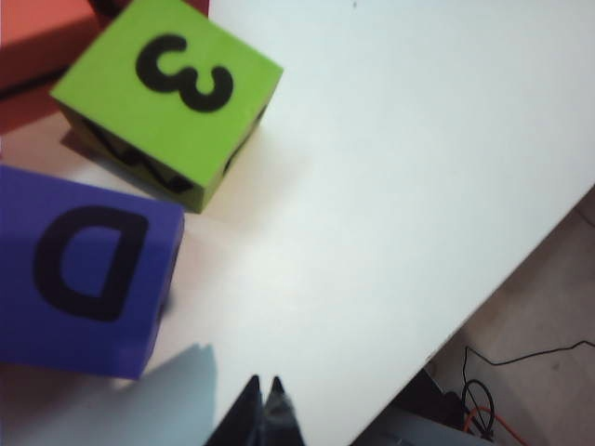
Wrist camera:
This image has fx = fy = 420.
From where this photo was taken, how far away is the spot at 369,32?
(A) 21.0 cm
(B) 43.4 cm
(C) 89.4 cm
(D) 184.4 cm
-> A
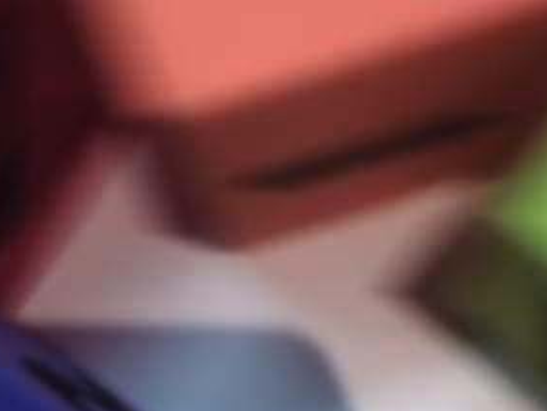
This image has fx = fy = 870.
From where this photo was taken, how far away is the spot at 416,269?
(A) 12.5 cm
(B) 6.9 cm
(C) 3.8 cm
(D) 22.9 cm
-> A
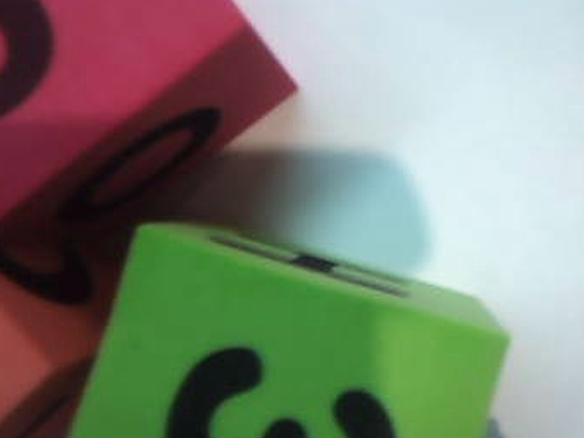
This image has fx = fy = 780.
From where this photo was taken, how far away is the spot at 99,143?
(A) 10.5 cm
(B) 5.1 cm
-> A
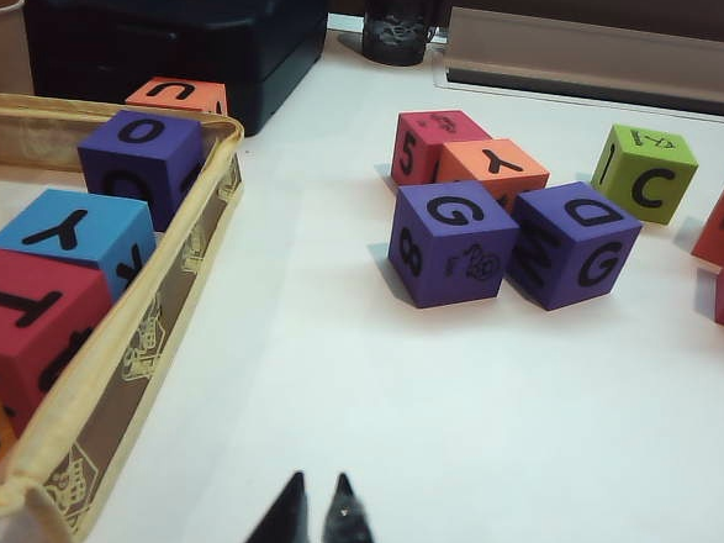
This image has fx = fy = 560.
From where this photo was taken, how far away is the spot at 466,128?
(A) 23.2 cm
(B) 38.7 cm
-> B
